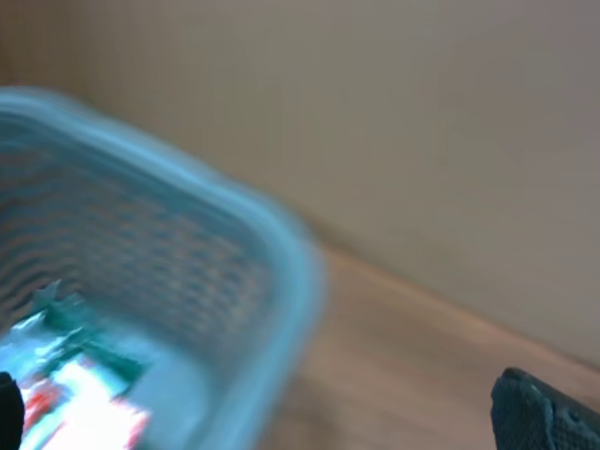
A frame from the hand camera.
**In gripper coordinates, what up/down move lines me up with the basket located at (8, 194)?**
down: 5.5 cm

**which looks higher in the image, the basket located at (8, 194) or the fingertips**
the basket located at (8, 194)

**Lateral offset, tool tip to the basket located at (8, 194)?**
left: 22.4 cm

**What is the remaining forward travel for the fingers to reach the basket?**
28.1 cm

